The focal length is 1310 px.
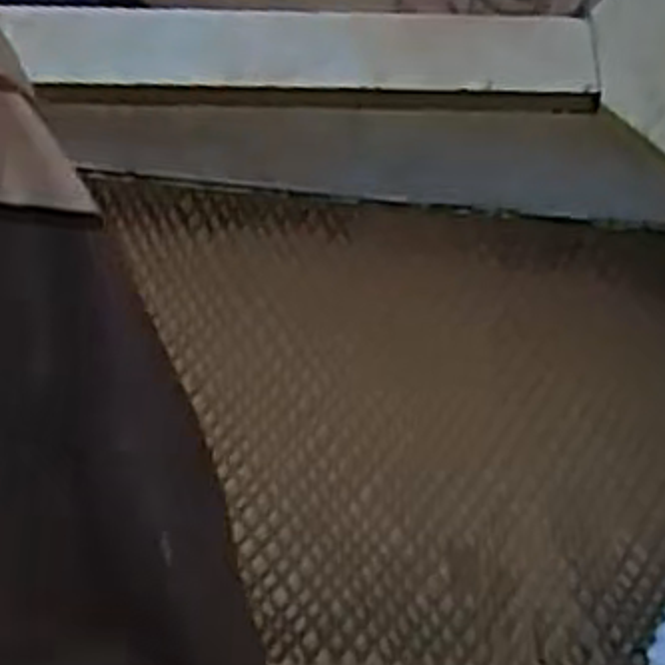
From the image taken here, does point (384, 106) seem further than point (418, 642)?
Yes

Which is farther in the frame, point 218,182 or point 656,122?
point 218,182

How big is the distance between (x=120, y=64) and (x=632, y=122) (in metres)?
0.187

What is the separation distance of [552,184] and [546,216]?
2.2 centimetres

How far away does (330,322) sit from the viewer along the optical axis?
0.508 meters

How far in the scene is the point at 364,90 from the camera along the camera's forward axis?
19.16 inches

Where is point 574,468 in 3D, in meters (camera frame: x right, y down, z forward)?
(0.091, 0.051, 0.486)

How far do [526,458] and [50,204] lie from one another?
0.208 meters

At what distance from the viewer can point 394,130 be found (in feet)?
1.653

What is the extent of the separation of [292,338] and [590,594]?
0.146m

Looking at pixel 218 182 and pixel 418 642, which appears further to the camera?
pixel 218 182

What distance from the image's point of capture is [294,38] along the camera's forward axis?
1.625 feet

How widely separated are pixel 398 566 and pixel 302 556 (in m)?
0.034

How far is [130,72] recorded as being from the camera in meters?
0.485

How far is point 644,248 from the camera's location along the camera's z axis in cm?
54.9

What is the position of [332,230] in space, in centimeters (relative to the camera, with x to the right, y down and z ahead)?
(0.0, -4.1, 52.9)

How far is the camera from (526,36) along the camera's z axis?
19.53 inches

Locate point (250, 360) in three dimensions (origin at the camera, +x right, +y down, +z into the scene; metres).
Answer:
(-0.031, 0.011, 0.496)

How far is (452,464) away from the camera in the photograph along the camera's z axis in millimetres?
482

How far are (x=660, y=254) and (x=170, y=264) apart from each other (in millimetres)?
203

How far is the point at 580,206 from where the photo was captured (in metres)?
0.534
